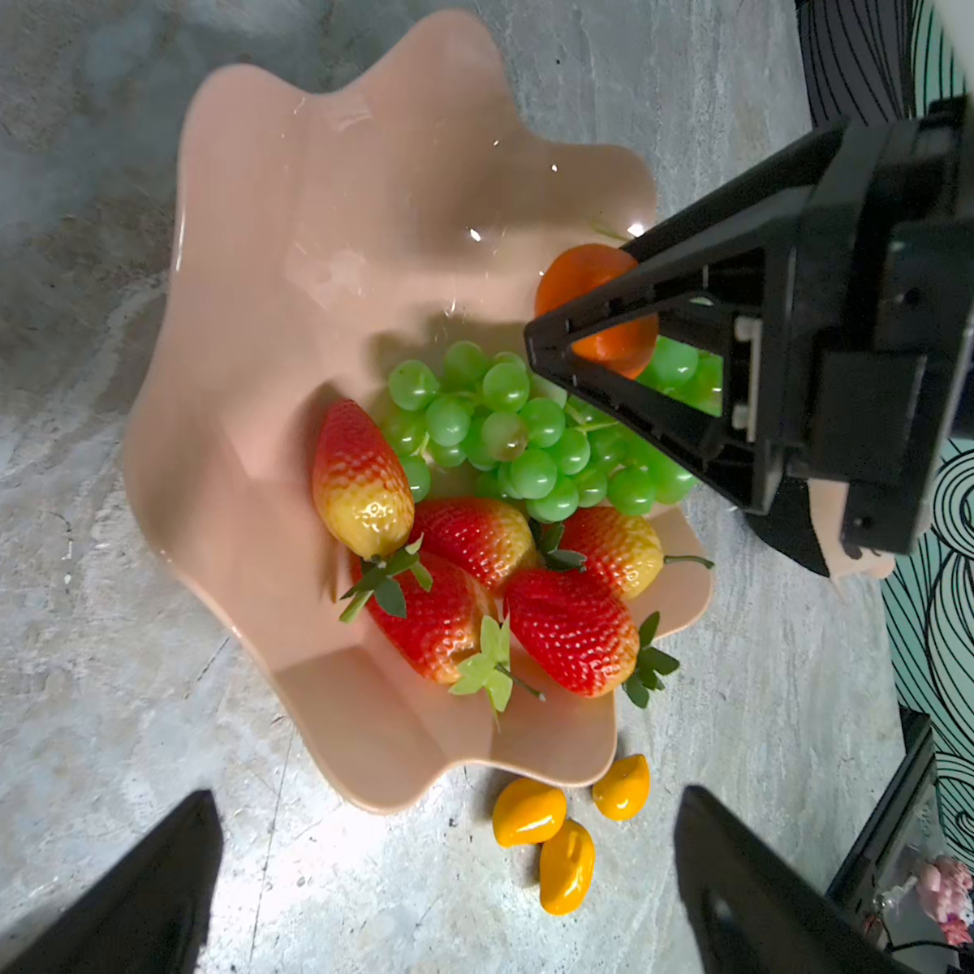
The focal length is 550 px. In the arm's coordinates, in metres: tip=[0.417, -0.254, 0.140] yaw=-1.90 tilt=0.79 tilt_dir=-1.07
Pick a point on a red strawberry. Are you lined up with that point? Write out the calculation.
Red strawberry: pixel (360, 492)
Going straight down, the gripper lands at: (309, 709)
Offset right in the picture ≈ 0.022 m
Offset up in the picture ≈ 0.060 m
Picture right, in the arm's axes = (cos(yaw), sin(yaw)) = (cos(-1.90), sin(-1.90)) = (-0.323, -0.946)
Picture up, in the arm's axes = (-sin(yaw), cos(yaw)) = (0.946, -0.323)
Move = offset right × picture right + offset up × picture up = 0.022 × (-0.323, -0.946) + 0.060 × (0.946, -0.323) = (0.050, -0.040) m
Target = tip + move = (0.417, -0.254) + (0.050, -0.040) = (0.467, -0.294) m
Length of the move = √(0.050² + (-0.040)²) = 0.064 m
Lined up (within 0.02 m)? 0.064 ≥ 0.02, so no
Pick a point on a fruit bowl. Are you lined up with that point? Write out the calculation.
Fruit bowl: pixel (377, 208)
Going straight down, the gripper lands at: (309, 709)
Offset right in the picture ≈ 0.034 m
Offset up in the picture ≈ 0.165 m
Picture right, in the arm's axes = (cos(yaw), sin(yaw)) = (cos(-1.90), sin(-1.90)) = (-0.323, -0.946)
Picture up, in the arm's axes = (-sin(yaw), cos(yaw)) = (0.946, -0.323)
Move = offset right × picture right + offset up × picture up = 0.034 × (-0.323, -0.946) + 0.165 × (0.946, -0.323) = (0.145, -0.085) m
Target = tip + move = (0.417, -0.254) + (0.145, -0.085) = (0.562, -0.339) m
Length of the move = √(0.145² + (-0.085)²) = 0.168 m
Lined up (within 0.02 m)? 0.168 ≥ 0.02, so no
